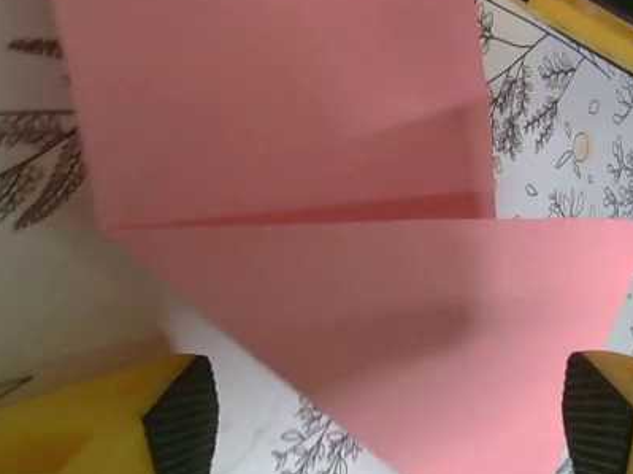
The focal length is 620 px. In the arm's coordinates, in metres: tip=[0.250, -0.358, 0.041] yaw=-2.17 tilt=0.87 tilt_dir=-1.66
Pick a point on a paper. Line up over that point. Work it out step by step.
Paper: at (265, 15)
Where the gripper would land: (293, 341)
Gap right in the picture ≈ -0.003 m
Gap up in the picture ≈ 0.058 m
Picture right, in the arm's axes = (cos(yaw), sin(yaw)) = (cos(-2.17), sin(-2.17)) = (-0.564, -0.826)
Picture up, in the arm's axes = (-sin(yaw), cos(yaw)) = (0.826, -0.564)
Move = gap right * picture right + gap up * picture up = -0.003 * (-0.564, -0.826) + 0.058 * (0.826, -0.564) = (0.050, -0.030) m
Target = tip + move = (0.250, -0.358) + (0.050, -0.030) = (0.300, -0.388) m
Length of the move = sqrt(0.050^2 + (-0.030)^2) = 0.058 m
Lined up before the move (within 0.02 m)? 0.058 >= 0.02, so no
